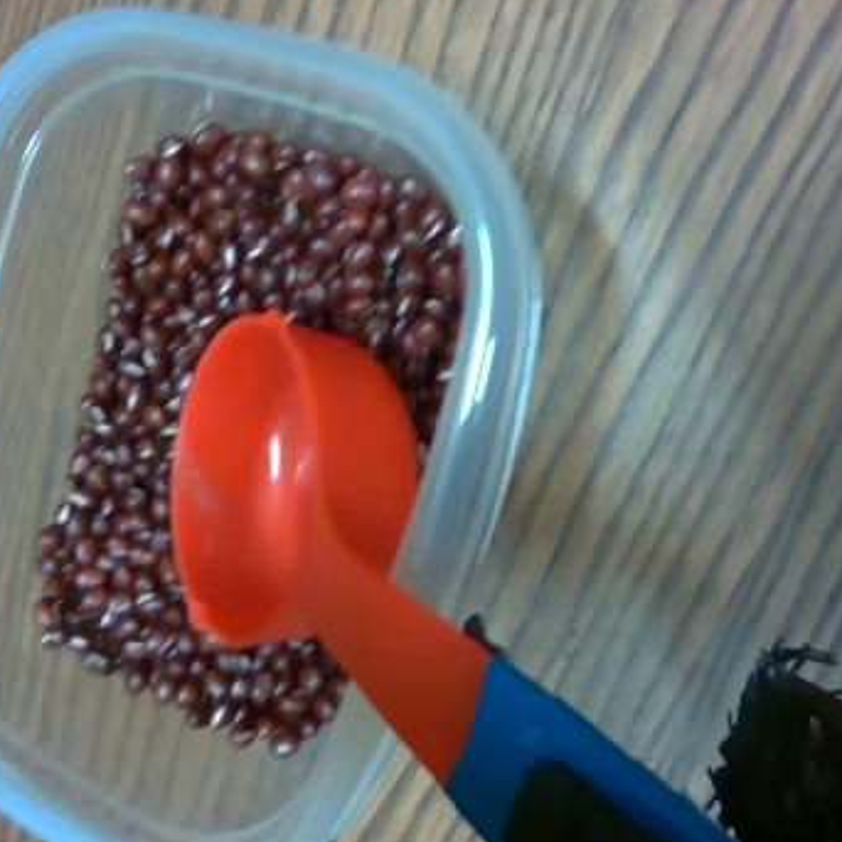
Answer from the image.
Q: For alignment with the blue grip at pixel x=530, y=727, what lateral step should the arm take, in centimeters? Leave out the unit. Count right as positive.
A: +2.2
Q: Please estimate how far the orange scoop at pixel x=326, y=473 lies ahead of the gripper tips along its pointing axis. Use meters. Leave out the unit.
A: 0.051
